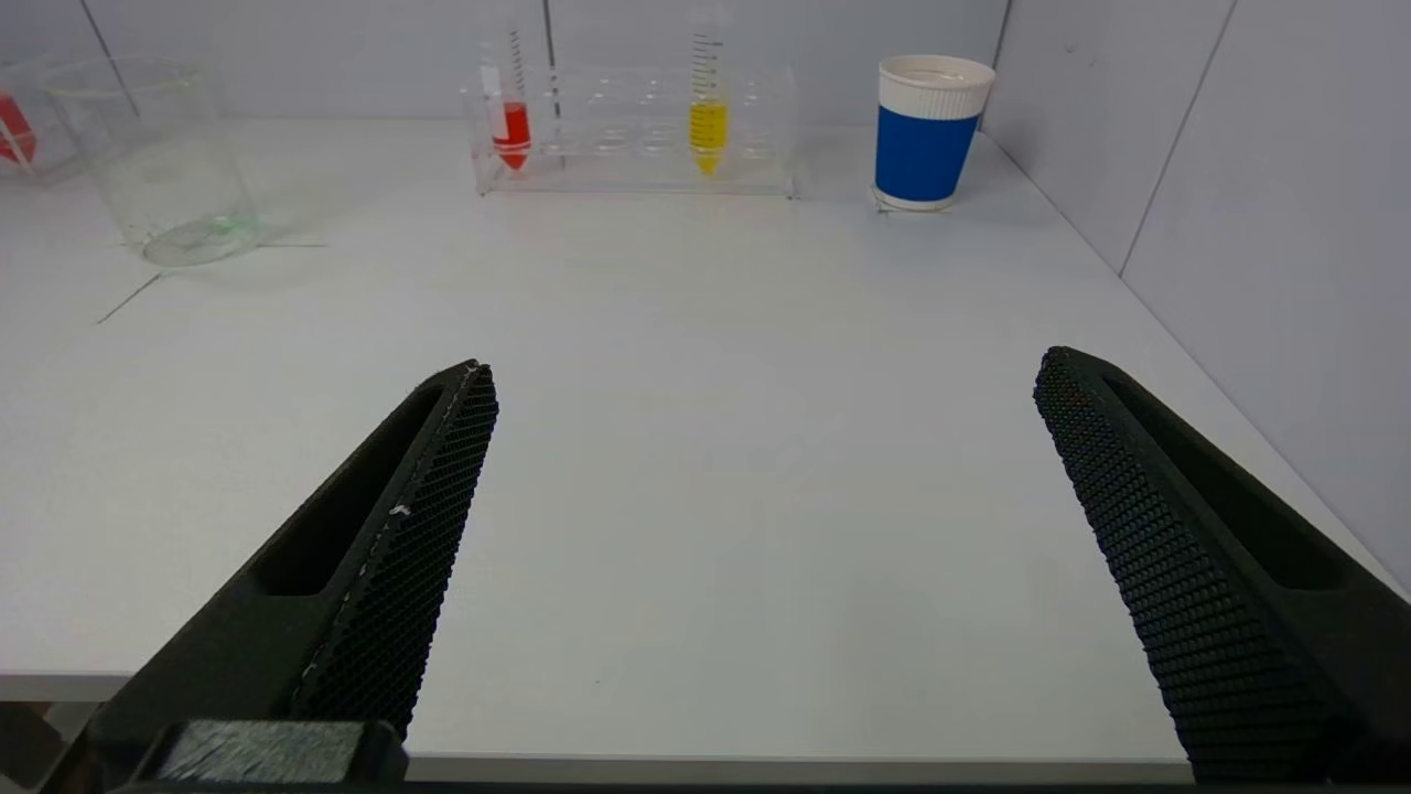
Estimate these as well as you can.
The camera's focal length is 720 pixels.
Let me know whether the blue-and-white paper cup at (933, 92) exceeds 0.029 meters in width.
Yes
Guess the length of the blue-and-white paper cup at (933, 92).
Probably 0.110 meters.
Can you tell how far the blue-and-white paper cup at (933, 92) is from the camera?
I'd say 0.461 meters.
